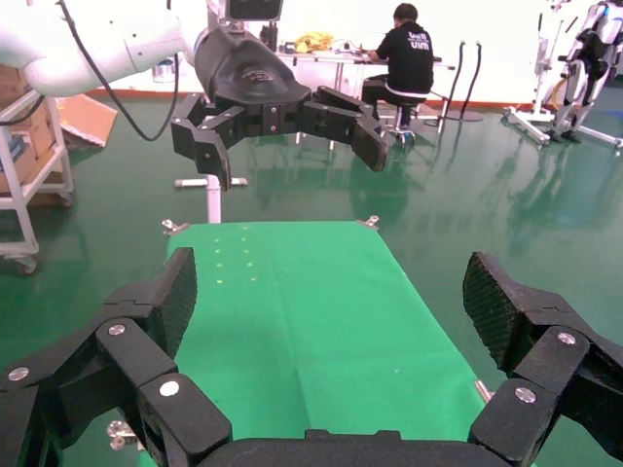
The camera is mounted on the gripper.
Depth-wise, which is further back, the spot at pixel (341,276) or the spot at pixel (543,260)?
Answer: The spot at pixel (543,260).
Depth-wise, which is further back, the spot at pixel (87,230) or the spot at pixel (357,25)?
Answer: The spot at pixel (357,25).
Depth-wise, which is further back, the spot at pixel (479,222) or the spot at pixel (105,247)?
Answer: The spot at pixel (479,222).
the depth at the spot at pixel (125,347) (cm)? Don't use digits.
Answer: Nine centimetres.
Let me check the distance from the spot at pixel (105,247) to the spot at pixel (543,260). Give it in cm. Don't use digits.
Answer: Two hundred thirty-five centimetres.
